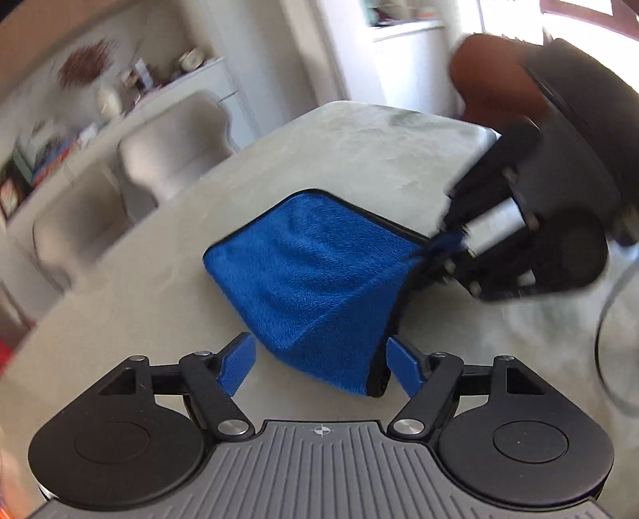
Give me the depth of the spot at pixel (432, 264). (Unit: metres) 0.210 m
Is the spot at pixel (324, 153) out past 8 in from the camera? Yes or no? Yes
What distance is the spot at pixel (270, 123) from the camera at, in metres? 1.388 m
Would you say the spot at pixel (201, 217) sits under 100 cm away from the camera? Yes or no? Yes
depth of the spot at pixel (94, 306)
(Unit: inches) 15.8 in
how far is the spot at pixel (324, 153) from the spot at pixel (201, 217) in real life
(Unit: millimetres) 239 mm
